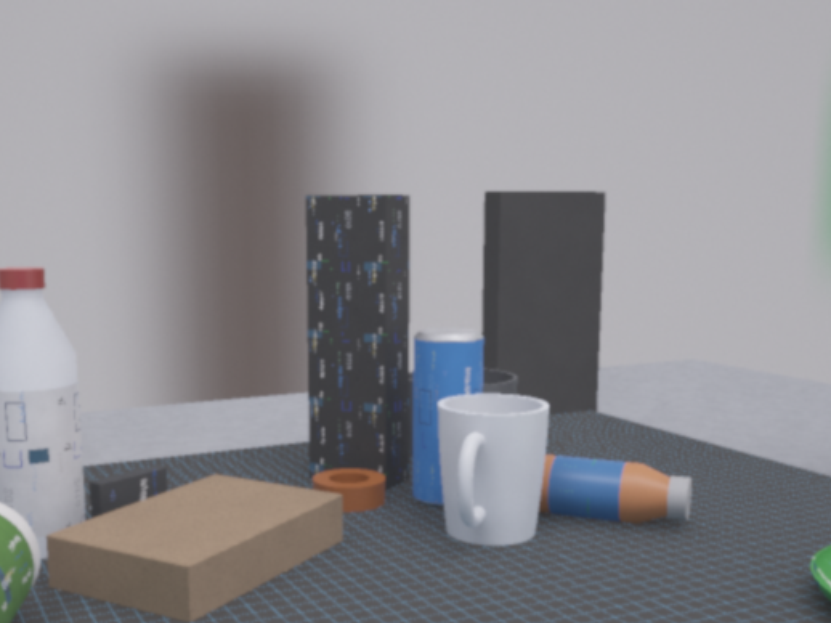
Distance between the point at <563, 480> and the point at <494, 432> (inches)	3.8
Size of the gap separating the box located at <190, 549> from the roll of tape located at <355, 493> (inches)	2.3
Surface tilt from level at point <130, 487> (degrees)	90
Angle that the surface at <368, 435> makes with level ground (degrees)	90
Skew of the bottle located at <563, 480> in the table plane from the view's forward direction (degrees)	69
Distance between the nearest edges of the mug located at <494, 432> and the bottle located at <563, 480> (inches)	0.4
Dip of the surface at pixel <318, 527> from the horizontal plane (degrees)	90
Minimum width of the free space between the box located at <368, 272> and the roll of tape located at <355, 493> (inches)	0.5
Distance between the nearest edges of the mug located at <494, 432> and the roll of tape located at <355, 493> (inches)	2.6
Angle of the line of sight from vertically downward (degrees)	84
